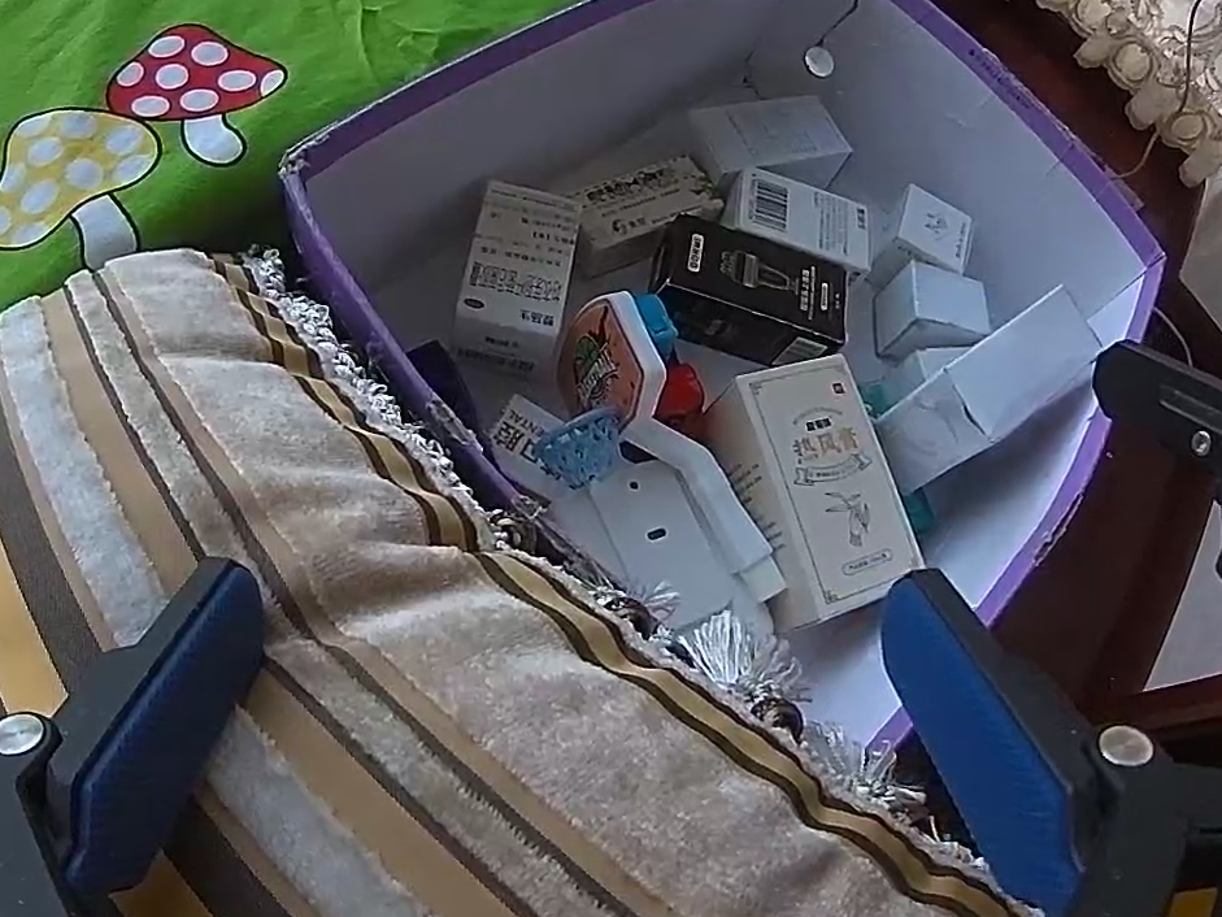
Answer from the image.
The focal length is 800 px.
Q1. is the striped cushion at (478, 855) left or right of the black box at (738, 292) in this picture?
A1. Left.

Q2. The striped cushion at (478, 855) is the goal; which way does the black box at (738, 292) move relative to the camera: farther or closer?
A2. Closer.

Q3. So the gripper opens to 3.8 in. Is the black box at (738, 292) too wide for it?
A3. No.

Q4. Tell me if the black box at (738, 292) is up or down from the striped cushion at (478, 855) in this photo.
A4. Up.

